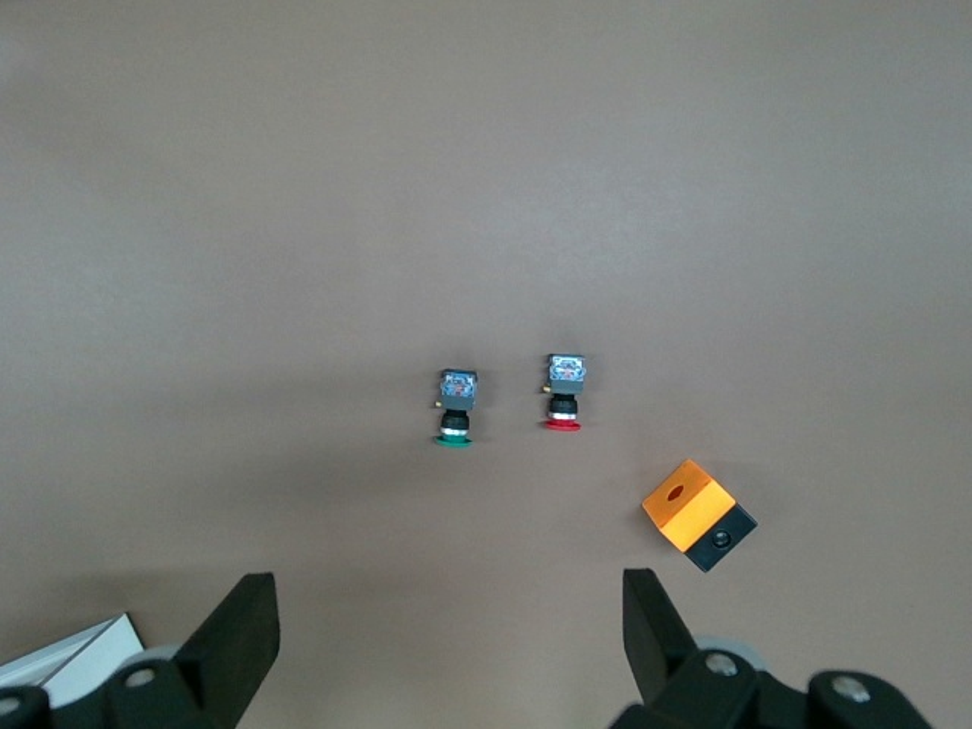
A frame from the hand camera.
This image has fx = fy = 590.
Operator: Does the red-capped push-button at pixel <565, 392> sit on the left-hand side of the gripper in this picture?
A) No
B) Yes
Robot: A
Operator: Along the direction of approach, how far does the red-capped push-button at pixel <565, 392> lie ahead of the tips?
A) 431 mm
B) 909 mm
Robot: A
